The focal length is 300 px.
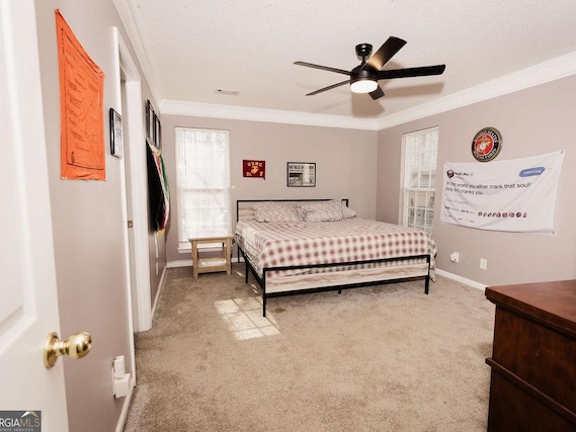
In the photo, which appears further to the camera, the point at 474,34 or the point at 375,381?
the point at 474,34

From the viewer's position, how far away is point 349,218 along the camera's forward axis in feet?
16.5

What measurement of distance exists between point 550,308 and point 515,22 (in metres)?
2.43

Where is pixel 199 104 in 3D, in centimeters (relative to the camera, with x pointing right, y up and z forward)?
(-130, 166, 460)

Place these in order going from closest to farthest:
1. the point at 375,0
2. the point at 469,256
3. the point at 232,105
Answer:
the point at 375,0 → the point at 469,256 → the point at 232,105

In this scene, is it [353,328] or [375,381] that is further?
[353,328]

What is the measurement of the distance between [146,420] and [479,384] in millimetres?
2016

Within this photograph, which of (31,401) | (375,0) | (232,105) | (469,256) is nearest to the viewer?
(31,401)

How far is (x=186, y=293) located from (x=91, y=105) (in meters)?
2.70

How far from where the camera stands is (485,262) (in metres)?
3.57

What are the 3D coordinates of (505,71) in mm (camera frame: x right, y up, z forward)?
(2314, 1538, 3139)

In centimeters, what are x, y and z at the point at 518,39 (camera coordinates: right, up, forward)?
(194, 148, 248)

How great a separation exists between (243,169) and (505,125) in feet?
11.6

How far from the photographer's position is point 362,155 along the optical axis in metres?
5.53

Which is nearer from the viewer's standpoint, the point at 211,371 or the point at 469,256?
the point at 211,371

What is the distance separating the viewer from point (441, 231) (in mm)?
4199

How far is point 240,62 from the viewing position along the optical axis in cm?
308

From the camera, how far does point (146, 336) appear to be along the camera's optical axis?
260 centimetres

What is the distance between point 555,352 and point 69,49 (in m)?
1.76

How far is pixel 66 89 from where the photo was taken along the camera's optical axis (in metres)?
1.05

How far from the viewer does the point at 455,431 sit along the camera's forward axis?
62.0 inches

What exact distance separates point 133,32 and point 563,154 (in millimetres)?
3924

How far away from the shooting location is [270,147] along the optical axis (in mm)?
5016
